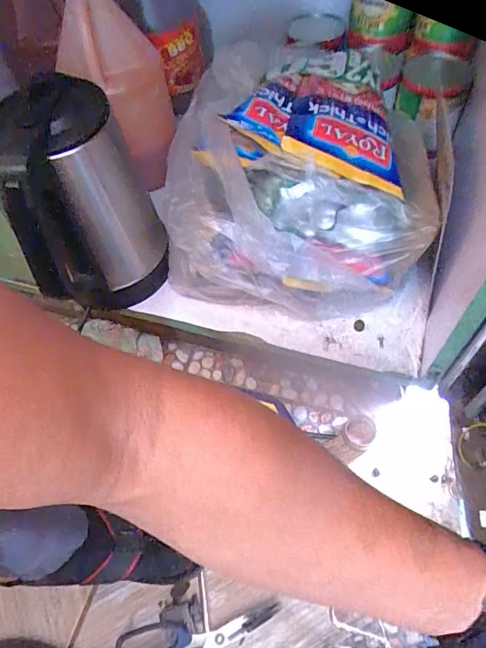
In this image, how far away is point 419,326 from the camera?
1.779 feet

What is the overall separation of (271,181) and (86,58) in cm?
36.5

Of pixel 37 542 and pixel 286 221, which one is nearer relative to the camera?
pixel 37 542

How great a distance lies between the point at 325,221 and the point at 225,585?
437mm

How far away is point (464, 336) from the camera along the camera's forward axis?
1.339 feet

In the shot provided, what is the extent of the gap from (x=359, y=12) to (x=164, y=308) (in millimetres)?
537

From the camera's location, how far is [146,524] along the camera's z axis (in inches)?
9.64

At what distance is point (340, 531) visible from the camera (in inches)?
9.55

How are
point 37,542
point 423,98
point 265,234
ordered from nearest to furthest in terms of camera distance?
1. point 37,542
2. point 265,234
3. point 423,98

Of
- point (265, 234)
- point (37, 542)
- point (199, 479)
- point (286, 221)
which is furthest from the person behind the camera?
point (286, 221)

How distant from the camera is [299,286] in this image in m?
0.521

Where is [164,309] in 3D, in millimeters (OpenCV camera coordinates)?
(-105, -20, 587)

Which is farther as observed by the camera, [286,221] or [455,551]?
[286,221]

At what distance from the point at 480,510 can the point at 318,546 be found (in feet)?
0.964

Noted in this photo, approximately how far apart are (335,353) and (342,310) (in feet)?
0.188

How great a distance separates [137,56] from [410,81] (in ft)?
1.403

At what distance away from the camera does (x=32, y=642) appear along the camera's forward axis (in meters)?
0.486

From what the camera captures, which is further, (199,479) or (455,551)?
(455,551)

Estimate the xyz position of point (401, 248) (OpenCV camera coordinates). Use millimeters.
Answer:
(180, -85, 496)

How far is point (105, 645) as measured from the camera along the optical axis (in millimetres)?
475

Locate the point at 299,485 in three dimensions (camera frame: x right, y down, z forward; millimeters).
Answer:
(32, 89, 242)

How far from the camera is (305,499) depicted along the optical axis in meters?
0.241

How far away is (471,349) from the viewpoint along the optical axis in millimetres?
412
